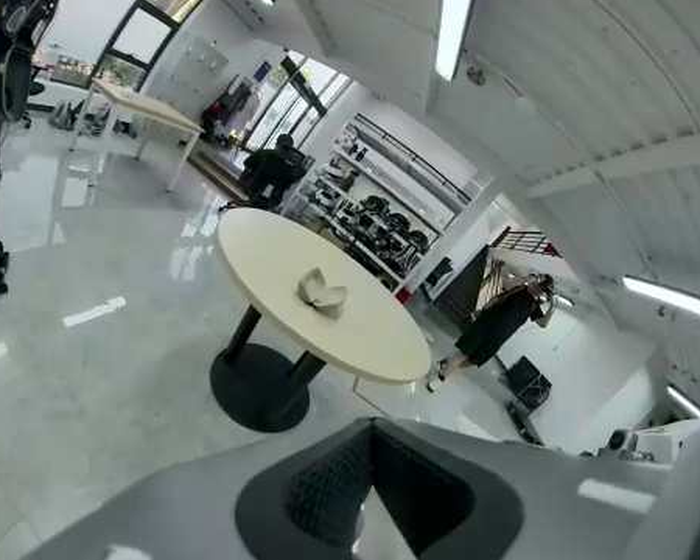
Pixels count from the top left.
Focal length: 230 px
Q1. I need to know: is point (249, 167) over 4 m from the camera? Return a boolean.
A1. False

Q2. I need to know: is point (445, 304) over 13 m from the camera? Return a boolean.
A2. False

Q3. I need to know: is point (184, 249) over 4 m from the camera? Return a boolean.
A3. False

